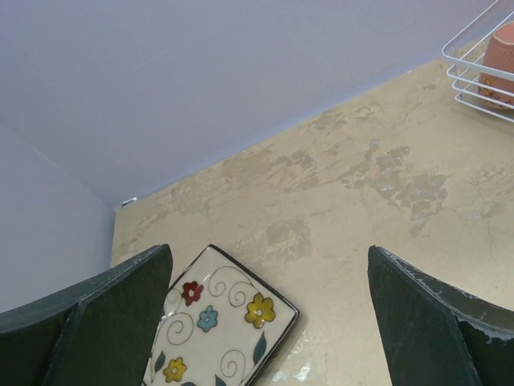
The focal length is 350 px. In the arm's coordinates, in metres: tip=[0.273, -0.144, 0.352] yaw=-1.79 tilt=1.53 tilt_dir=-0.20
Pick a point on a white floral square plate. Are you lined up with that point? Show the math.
White floral square plate: pixel (227, 322)
Spot straight below the gripper: below the picture
Error right in the picture ≈ -0.204 m
Error up in the picture ≈ 0.102 m
Picture right, in the arm's axes = (cos(yaw), sin(yaw)) = (cos(-1.79), sin(-1.79)) = (-0.217, -0.976)
Picture up, in the arm's axes = (-sin(yaw), cos(yaw)) = (0.976, -0.217)
Move = error right · picture right + error up · picture up = -0.204 · (-0.217, -0.976) + 0.102 · (0.976, -0.217) = (0.144, 0.177) m
Goal = tip + move = (0.273, -0.144) + (0.144, 0.177) = (0.417, 0.033) m
Length of the move = √(0.144² + 0.177²) = 0.228 m
Lined up (within 0.02 m)? 0.228 ≥ 0.02, so no
